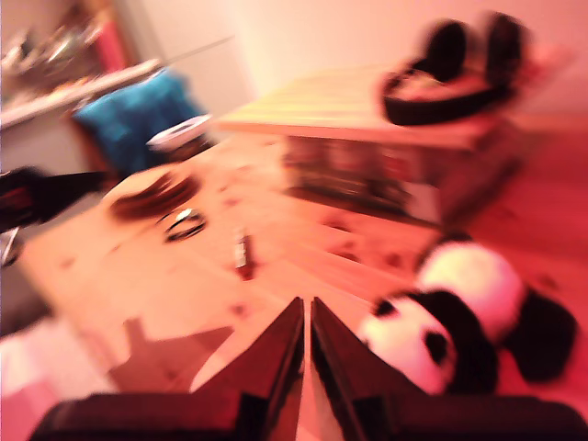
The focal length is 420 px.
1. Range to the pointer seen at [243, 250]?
23.5 inches
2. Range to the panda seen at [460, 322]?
12.7 inches
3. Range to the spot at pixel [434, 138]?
17.0 inches
